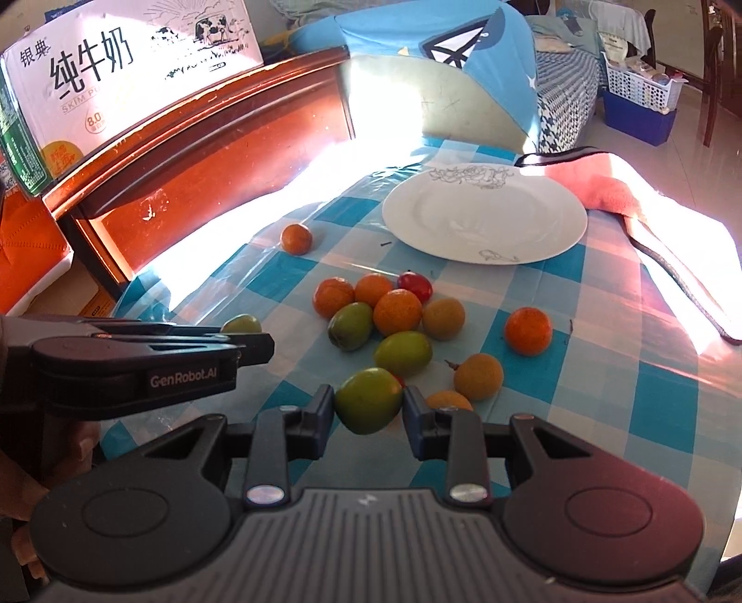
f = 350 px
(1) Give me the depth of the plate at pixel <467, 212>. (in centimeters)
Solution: 33.0
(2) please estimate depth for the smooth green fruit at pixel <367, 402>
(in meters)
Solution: 0.135
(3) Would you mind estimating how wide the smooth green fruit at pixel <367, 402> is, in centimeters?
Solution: 2.9
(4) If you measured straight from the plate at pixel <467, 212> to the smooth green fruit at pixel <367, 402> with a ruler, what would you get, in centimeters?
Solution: 25.9
